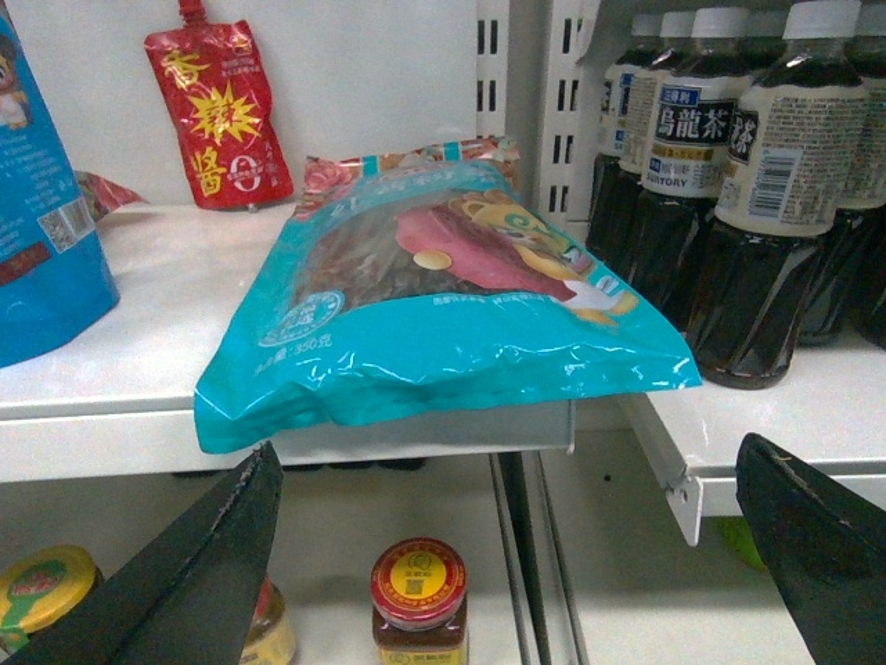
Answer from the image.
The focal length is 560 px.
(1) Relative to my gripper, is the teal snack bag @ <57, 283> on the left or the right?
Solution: That's left.
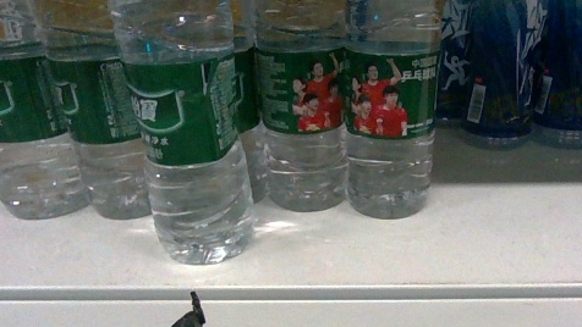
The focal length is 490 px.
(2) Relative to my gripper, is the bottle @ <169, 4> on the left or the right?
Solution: That's left.
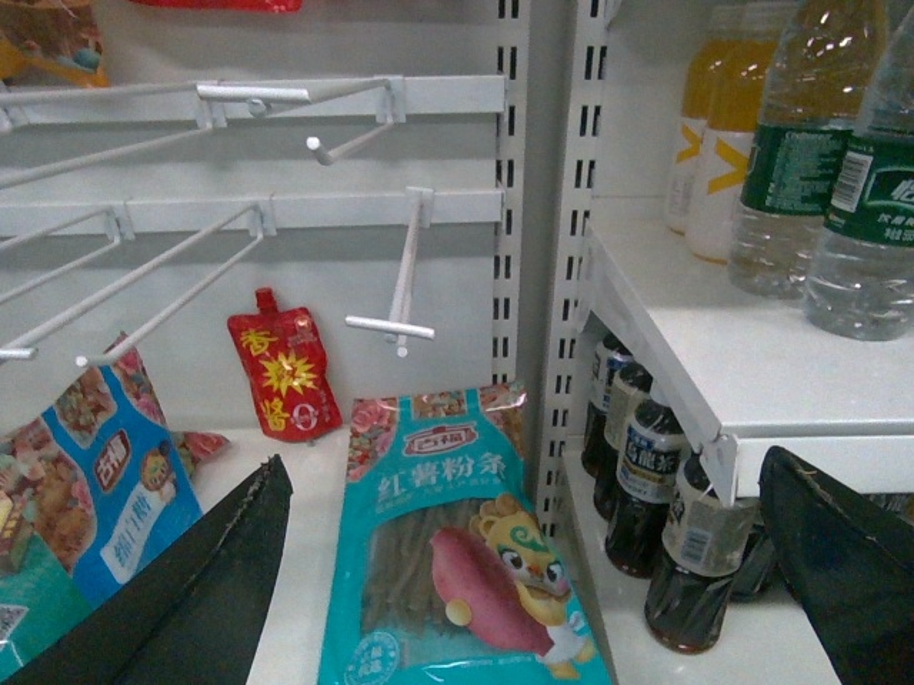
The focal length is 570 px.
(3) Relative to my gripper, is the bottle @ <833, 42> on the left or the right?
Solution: That's right.
